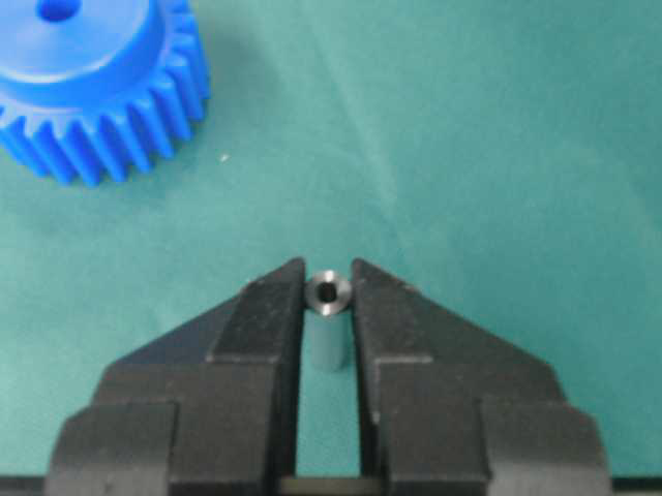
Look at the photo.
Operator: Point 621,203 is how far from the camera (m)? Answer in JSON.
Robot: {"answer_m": 0.225}
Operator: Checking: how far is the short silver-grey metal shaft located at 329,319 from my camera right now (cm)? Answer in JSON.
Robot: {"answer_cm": 14.6}
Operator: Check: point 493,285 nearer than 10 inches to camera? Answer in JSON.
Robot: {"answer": true}
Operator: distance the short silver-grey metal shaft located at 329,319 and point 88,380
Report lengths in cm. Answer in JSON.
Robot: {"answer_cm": 9.4}
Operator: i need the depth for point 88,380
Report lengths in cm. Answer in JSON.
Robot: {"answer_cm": 20.2}
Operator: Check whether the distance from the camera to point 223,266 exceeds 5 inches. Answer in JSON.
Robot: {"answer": true}
